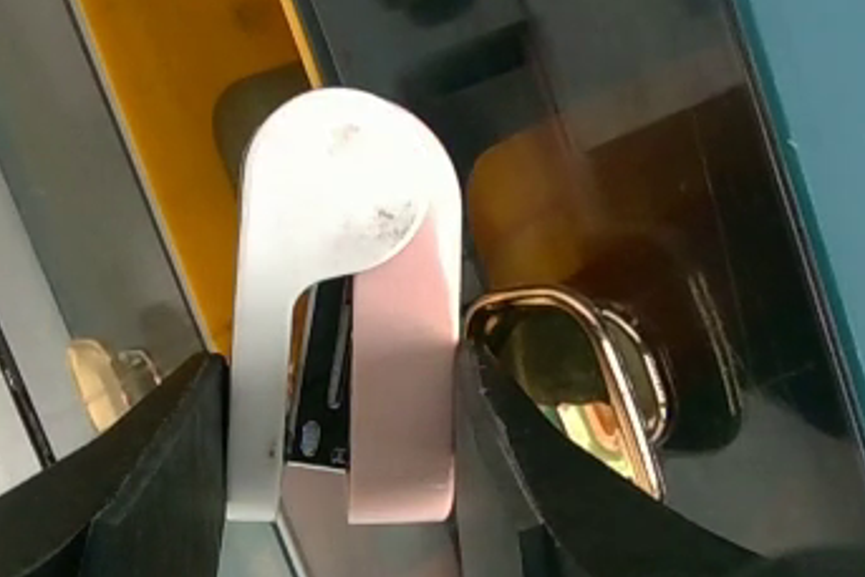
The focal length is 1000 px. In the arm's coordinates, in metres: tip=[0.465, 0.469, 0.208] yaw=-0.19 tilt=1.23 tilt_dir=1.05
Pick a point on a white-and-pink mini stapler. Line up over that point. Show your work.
White-and-pink mini stapler: at (336, 210)
Where the gripper would land: (343, 370)
Offset right in the picture: about -0.012 m
Offset up in the picture: about 0.020 m
Picture right, in the arm's axes = (cos(yaw), sin(yaw)) = (cos(-0.19), sin(-0.19)) = (0.982, -0.189)
Picture up, in the arm's axes = (-sin(yaw), cos(yaw)) = (0.189, 0.982)
Move = offset right * picture right + offset up * picture up = -0.012 * (0.982, -0.189) + 0.020 * (0.189, 0.982) = (-0.008, 0.022) m
New position = tip + move = (0.465, 0.469) + (-0.008, 0.022) = (0.457, 0.491) m
Length of the move = sqrt((-0.008)^2 + 0.022^2) = 0.023 m
Lined up already (within 0.02 m)? 0.023 >= 0.02, so no
